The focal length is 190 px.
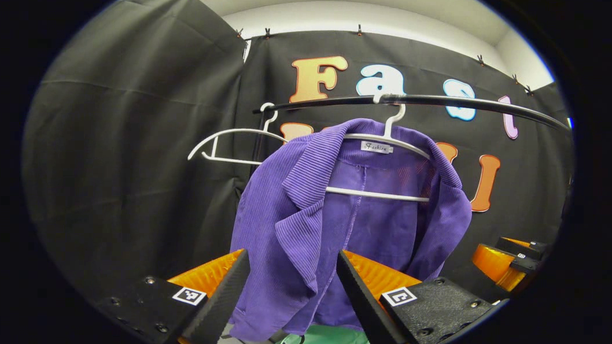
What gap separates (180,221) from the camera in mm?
610

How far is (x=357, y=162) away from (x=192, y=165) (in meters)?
0.665

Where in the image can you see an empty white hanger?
(233, 143)

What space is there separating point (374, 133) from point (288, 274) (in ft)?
0.955

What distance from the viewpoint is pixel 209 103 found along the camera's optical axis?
2.240 feet

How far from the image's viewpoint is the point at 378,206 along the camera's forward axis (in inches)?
12.41

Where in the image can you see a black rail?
[447, 103]

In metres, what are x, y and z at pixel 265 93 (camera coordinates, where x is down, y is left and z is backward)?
(-0.458, 0.205, -0.853)

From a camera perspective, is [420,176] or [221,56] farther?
[221,56]

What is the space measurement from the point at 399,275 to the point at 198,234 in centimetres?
87.4

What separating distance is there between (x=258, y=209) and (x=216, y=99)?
733mm

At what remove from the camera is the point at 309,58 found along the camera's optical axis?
0.758 metres

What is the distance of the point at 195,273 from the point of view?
85 millimetres

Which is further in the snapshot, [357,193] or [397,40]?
[397,40]

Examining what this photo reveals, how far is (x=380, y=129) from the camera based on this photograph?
27.5 cm

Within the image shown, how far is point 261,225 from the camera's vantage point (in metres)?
0.251

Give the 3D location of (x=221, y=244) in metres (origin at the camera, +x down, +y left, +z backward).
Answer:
(0.453, 0.451, -0.852)

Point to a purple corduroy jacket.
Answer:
(325,227)

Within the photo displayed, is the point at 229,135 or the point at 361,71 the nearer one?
the point at 361,71

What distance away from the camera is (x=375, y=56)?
66.9 cm
